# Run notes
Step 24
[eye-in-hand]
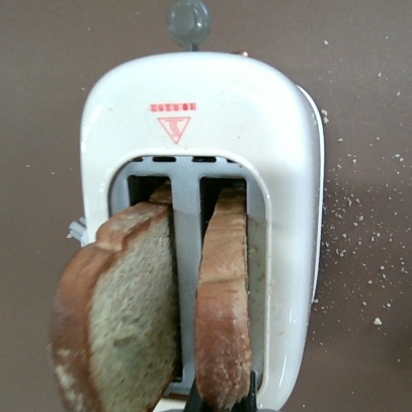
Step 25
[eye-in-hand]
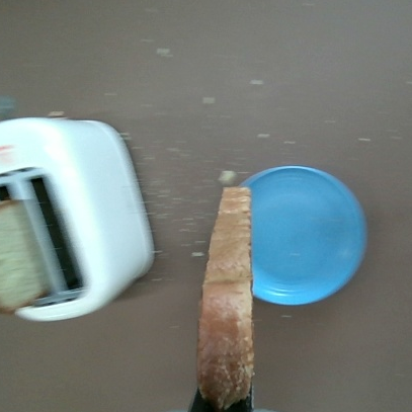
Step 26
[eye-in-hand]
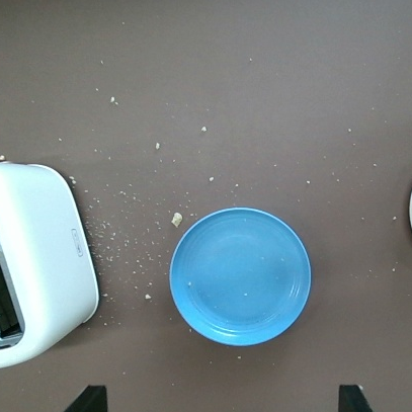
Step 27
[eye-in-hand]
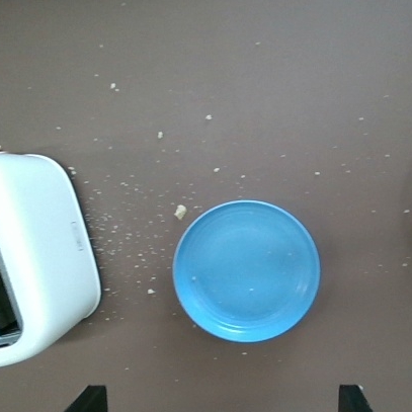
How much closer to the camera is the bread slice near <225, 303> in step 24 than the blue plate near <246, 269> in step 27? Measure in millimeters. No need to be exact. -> 418 mm
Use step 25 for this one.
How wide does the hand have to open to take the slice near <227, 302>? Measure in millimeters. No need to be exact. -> 19 mm
